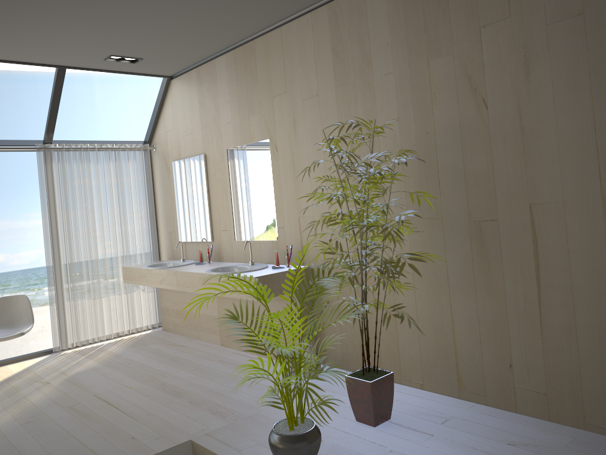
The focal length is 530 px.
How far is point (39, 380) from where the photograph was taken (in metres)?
4.52

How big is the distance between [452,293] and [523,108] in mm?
1166

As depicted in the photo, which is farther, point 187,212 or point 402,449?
point 187,212

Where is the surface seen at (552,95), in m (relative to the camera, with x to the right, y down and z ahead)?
(1.28, -0.68, 2.69)

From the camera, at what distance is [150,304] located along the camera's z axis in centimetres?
597

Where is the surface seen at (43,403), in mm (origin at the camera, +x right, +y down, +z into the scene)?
(-1891, 1276, 3955)

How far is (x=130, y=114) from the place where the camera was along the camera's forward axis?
15476 mm

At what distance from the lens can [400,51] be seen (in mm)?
3363

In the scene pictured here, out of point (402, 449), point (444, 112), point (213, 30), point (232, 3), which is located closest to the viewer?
point (402, 449)

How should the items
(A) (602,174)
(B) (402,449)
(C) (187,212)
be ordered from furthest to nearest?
(C) (187,212), (B) (402,449), (A) (602,174)

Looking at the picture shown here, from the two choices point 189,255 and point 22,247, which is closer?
point 189,255

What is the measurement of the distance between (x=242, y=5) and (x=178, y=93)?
196cm

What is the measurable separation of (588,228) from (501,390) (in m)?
1.07

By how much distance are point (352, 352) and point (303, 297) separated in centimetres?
134

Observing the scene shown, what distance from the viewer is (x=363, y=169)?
3032 millimetres

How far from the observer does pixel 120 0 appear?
3.49 meters

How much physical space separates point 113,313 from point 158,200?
1.33 meters

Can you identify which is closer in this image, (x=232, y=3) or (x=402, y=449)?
(x=402, y=449)

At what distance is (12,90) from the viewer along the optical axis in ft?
46.4

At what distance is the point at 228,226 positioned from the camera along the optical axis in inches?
199

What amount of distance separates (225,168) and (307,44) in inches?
60.1

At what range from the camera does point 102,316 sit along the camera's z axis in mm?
5633

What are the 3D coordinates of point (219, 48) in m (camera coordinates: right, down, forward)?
(-0.76, -1.64, 4.76)
